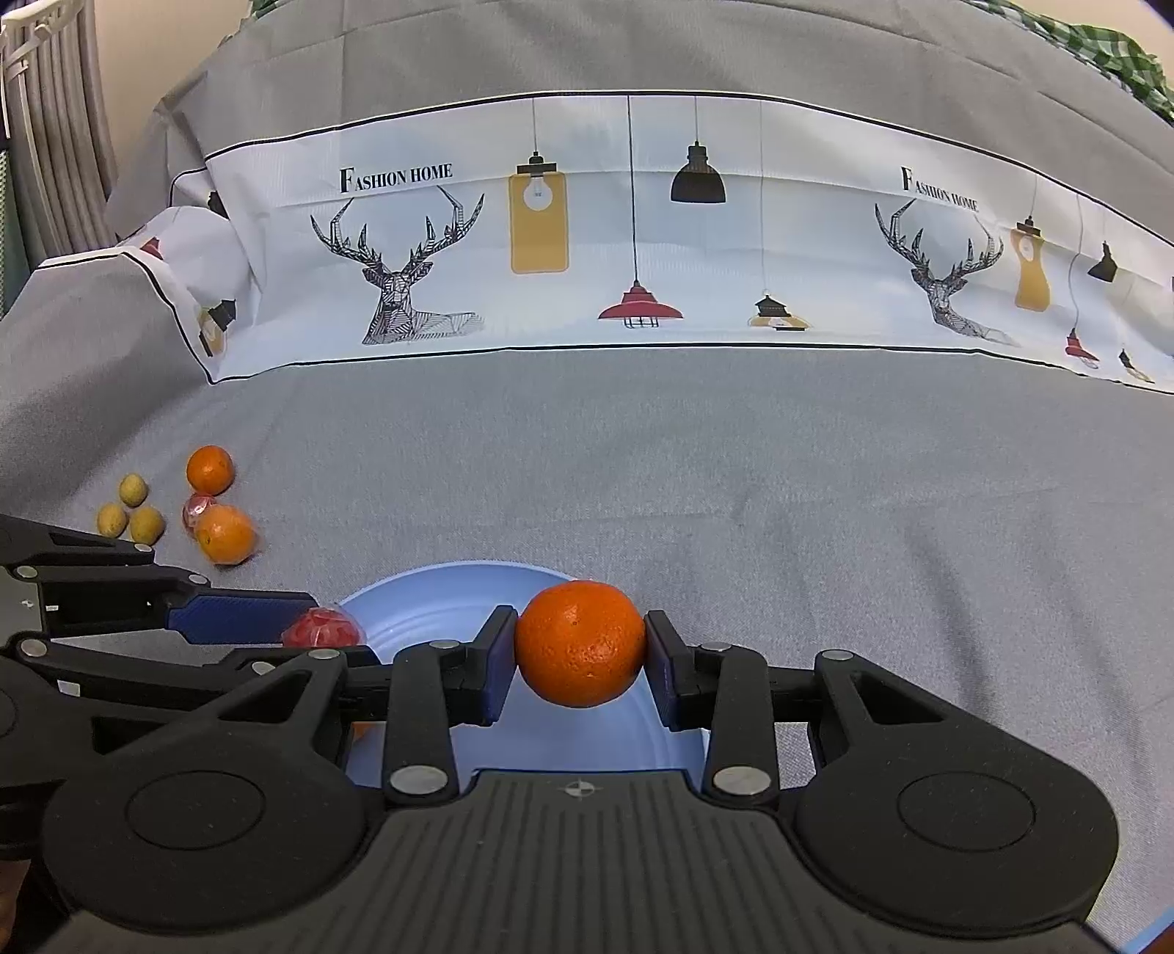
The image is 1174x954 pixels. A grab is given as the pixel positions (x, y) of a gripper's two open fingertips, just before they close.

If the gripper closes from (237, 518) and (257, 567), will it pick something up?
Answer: Yes

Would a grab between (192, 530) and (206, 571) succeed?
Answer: No

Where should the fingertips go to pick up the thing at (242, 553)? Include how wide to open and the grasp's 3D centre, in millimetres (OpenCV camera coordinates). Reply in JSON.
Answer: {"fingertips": [[189, 576], [280, 521]], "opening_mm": 77, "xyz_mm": [-230, 37, 307]}

